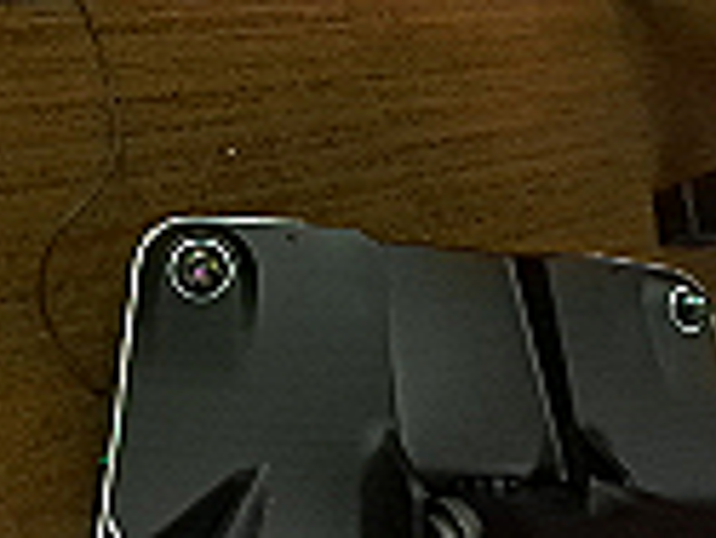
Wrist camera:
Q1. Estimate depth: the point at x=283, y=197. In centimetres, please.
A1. 80.6 centimetres

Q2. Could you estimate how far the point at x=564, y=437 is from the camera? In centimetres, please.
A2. 53.2 centimetres

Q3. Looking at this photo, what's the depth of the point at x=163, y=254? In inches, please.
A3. 17.6 inches

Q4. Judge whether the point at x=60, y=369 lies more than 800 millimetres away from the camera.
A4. nope

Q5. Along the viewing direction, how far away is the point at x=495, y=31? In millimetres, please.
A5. 995 millimetres

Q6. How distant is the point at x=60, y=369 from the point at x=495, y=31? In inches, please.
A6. 36.7 inches

